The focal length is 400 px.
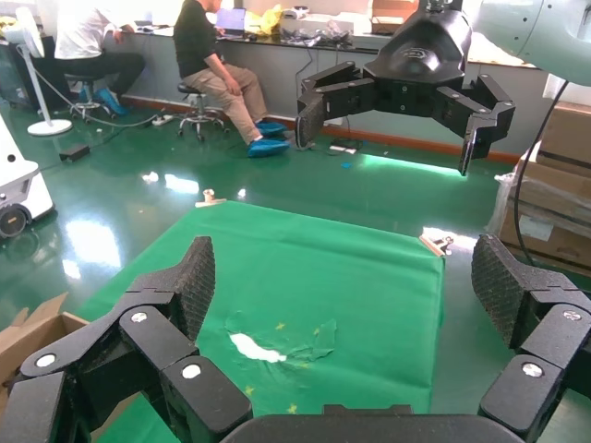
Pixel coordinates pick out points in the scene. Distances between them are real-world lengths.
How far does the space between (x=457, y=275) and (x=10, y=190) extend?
2.32 m

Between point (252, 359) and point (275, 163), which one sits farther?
point (275, 163)

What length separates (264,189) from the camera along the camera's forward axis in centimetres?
273.5

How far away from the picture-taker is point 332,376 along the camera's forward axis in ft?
1.88

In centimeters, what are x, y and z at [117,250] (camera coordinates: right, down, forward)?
(-92.5, 15.3, 214.9)

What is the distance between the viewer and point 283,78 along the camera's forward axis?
3.40 m

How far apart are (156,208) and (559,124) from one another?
2.19 meters

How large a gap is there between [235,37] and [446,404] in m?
2.98

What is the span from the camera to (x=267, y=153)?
10.427ft

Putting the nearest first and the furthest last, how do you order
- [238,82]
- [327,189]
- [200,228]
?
[200,228]
[327,189]
[238,82]

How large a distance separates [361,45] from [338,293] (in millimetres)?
2701

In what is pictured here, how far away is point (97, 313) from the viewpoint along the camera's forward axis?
2.251 ft

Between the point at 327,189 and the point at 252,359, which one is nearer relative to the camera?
the point at 252,359

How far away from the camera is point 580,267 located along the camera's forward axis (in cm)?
185.8

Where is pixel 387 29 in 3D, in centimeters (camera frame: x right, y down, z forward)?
(69.4, -145.2, 299.6)

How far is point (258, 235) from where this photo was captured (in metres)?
0.88

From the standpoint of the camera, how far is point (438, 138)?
3227 mm

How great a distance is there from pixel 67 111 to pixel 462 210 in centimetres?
375.0

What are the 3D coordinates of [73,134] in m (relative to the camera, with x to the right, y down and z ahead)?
(-1.897, -0.747, 3.549)

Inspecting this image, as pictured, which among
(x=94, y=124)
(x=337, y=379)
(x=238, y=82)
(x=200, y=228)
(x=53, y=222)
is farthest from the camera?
(x=94, y=124)

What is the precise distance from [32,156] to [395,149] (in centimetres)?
284.8

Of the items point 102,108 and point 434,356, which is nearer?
point 434,356

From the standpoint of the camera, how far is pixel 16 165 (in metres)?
2.21
